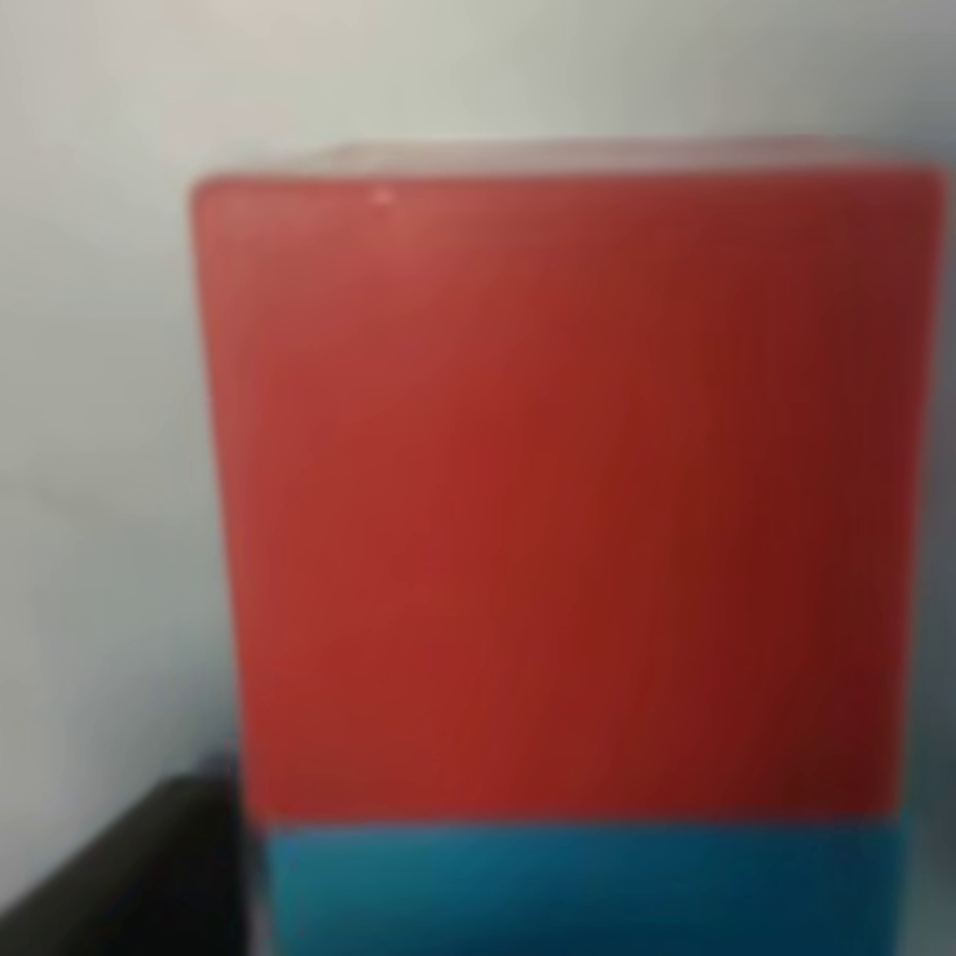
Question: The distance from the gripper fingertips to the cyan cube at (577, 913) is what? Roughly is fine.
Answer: 3 cm

